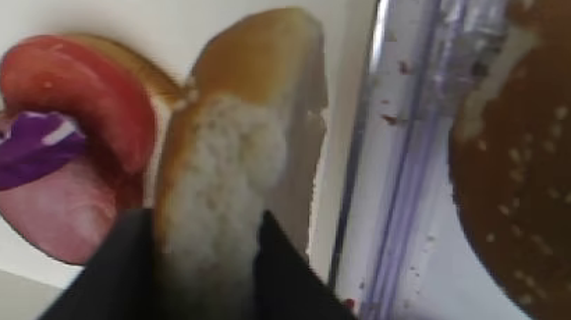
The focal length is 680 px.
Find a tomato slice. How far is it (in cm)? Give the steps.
Pixel: (49, 73)
Edges: (5, 56), (155, 135)
Size in the image = √((155 − 5)² + (135 − 56)²) = 170 px
Physical size ≈ 5.5 cm
Distance from the camera = focal length × physical size ÷ size in the image = 680 × 5.5 ÷ 170 = 22.0 cm
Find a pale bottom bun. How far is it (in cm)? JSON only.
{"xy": [241, 152], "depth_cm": 9.3}
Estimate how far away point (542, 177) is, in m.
0.14
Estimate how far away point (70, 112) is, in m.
0.22
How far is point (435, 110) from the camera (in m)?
0.21
